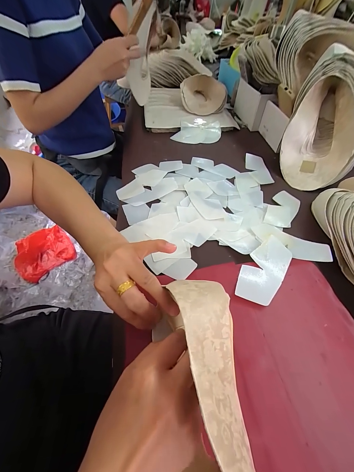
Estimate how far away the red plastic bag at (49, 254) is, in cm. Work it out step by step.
Opposite edges: (16, 271), (69, 236)
Physical size ≈ 36.4 cm
Size in pixels = √((69 - 16)² + (271 - 236)²) = 64 px
Focal length ≈ 190 px
Distance from the camera = focal length · physical size / size in pixels = 190 · 36.4 / 64 = 108.1 cm
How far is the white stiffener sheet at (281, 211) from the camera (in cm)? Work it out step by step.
Opposite edges: (290, 194), (273, 225)
Physical size ≈ 7.9 cm
Size in pixels = √((290 - 273)² + (225 - 194)²) = 35 px
Distance from the camera = focal length · physical size / size in pixels = 190 · 7.9 / 35 = 42.9 cm
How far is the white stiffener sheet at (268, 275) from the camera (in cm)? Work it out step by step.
Opposite edges: (276, 237), (249, 301)
Physical size ≈ 10.8 cm
Size in pixels = √((276 - 249)² + (301 - 237)²) = 69 px
Distance from the camera = focal length · physical size / size in pixels = 190 · 10.8 / 69 = 29.7 cm
